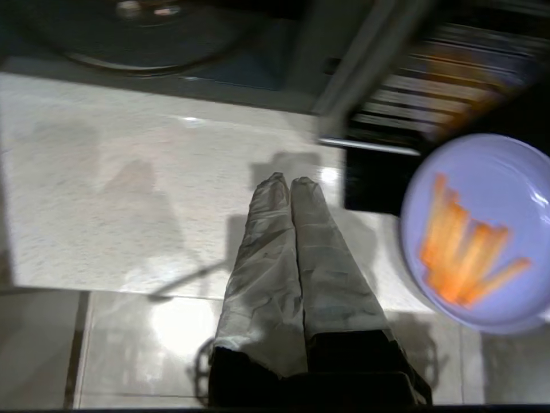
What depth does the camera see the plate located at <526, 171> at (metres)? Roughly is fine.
0.43 metres from the camera.
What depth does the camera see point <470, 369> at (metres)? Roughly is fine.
1.37 metres from the camera.
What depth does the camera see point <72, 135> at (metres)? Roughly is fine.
0.38 metres from the camera.
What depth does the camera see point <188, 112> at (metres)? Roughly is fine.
0.40 metres from the camera.
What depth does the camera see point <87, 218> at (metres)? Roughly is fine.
0.36 metres from the camera.
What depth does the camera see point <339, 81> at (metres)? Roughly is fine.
0.31 metres from the camera.
